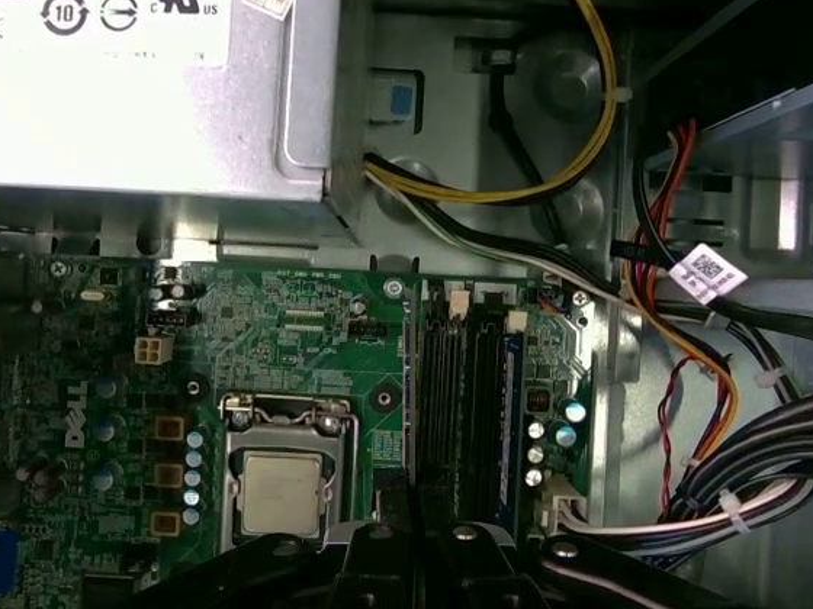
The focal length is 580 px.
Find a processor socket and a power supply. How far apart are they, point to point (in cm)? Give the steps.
Processor socket: at (279, 486), depth ≈ 21.8 cm
Power supply: at (105, 44), depth ≈ 8.5 cm
Offset across the image ≈ 11.7 cm
Depth offset = 21.8 - 8.5 = 13.3 cm
Total distance = √(offset across the image² + depth offset²) = √(11.7² + 13.3²) = 17.7 cm
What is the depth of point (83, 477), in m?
0.225
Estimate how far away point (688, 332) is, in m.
0.224
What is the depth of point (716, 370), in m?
0.208
